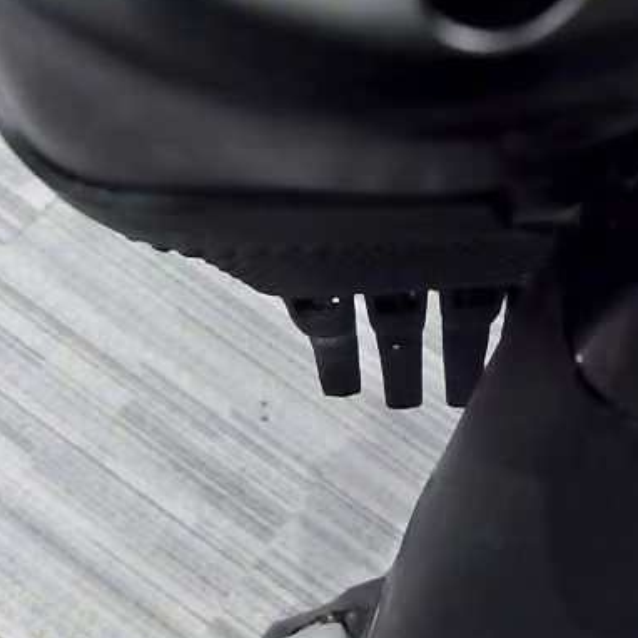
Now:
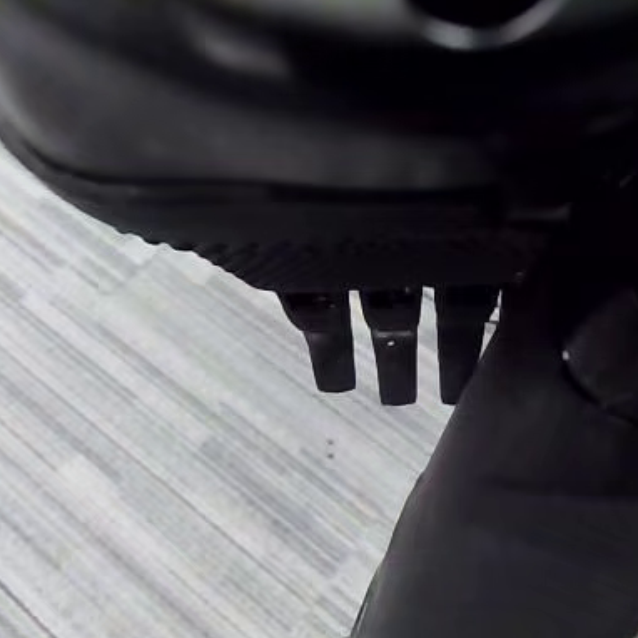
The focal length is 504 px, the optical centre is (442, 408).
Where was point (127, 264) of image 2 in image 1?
[25, 209]
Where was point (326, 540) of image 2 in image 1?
[263, 504]
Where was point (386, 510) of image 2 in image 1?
[325, 472]
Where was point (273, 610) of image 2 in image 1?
[209, 577]
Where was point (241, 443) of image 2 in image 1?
[166, 406]
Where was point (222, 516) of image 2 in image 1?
[150, 484]
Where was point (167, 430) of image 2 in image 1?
[82, 393]
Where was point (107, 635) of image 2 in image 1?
[30, 611]
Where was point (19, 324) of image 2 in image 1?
out of view
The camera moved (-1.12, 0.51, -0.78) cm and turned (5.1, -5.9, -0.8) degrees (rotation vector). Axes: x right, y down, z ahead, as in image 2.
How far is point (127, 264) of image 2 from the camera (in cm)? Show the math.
Match in image 1: (25, 209)
Lens distortion: small
With the camera's turn undone = (25, 209) rotated by (-5.1, 5.9, 0.8) degrees = (118, 267)
Disparity in x = 118 - 127 = -9 px, too small to triangulate
Estimated depth ≈ 76.4 cm
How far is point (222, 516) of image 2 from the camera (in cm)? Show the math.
Match in image 1: (150, 484)
Lens distortion: small
With the camera's turn undone = (150, 484) rotated by (-5.1, 5.9, 0.8) degrees = (210, 522)
Disparity in x = 210 - 222 = -12 px
Pixels from centre = 210 - 442 = -232 px
Depth = (focal length * move right - pixels from centre * move ahead) / disparity = (504 * (-1.12) - (-232) * (-0.78)) / (-12) = (-564.48 - 180.96) / (-12) = -745.44 / (-12) = 62.1 cm
